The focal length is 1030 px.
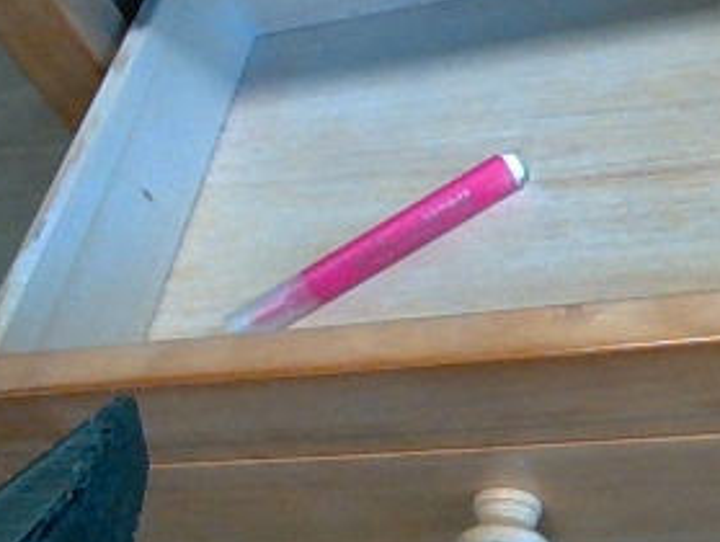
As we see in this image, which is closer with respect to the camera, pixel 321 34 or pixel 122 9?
pixel 122 9

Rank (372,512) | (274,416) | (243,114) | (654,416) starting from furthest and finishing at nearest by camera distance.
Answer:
(243,114), (372,512), (274,416), (654,416)

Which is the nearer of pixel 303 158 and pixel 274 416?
pixel 274 416

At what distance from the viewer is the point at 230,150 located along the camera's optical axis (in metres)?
0.482

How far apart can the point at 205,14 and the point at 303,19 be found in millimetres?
56

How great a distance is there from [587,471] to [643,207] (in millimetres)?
141

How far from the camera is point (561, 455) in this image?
26.2cm

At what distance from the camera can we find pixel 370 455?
0.280m

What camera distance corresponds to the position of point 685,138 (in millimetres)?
388

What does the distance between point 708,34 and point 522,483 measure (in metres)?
0.235

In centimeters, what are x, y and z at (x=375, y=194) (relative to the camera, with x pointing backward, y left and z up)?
(-43.2, -0.7, 3.2)

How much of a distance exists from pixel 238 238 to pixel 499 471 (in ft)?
0.663

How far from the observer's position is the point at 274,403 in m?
0.266

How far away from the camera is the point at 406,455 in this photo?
27.6 centimetres

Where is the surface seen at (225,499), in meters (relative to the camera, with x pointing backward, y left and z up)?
(-0.316, 0.039, -0.067)

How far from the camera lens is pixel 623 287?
35.8 centimetres

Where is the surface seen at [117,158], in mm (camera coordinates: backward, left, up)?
(-415, 95, 45)

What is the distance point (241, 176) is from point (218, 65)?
0.063 meters

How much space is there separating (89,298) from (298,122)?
13.7 centimetres

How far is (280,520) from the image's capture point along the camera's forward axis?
12.58 inches

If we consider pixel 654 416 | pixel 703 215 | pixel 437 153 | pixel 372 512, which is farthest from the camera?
pixel 437 153

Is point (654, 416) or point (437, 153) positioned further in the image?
point (437, 153)

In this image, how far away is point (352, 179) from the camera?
0.442m
